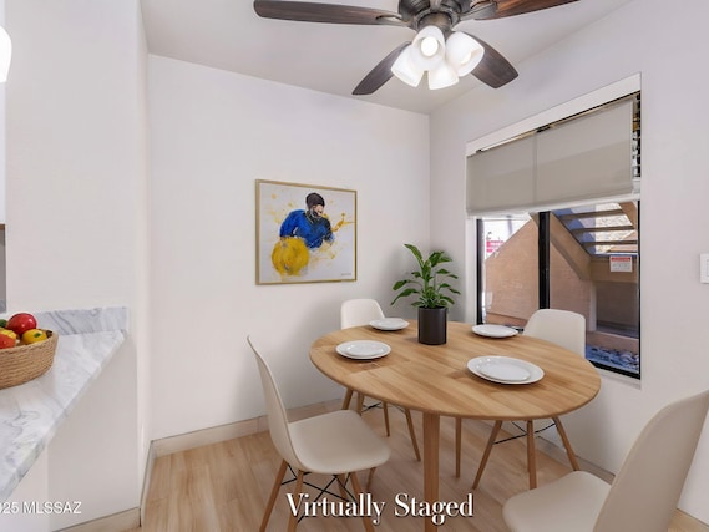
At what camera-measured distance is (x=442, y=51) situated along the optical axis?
1504 mm

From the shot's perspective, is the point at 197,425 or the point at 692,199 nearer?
the point at 692,199

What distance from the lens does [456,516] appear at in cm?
167

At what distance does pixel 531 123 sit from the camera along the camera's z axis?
7.38 feet

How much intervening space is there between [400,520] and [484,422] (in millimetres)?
1178

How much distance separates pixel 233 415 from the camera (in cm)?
251

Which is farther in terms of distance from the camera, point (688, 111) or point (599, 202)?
point (599, 202)

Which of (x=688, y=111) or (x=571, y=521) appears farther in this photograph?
(x=688, y=111)

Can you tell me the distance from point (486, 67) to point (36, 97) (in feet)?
6.89

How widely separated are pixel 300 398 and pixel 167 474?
0.98 meters

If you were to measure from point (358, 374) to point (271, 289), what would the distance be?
1.50 meters

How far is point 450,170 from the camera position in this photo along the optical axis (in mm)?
3017

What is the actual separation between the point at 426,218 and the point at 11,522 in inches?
122

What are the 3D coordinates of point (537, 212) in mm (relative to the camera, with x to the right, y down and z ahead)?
(1328, -387, 2379)

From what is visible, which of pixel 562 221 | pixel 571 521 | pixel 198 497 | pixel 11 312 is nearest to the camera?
pixel 571 521

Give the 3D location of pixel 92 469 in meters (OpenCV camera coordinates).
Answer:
(-1.17, 0.91, 1.59)

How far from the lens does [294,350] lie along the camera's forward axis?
8.94 feet

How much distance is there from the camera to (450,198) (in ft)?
9.93

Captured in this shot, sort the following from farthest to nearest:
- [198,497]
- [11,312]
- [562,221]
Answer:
[562,221] → [198,497] → [11,312]

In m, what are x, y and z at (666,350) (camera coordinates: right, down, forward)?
(1.55, 0.42, 1.60)

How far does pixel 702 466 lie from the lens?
147 cm

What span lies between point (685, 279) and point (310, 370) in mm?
2434

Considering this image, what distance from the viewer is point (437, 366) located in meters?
1.39
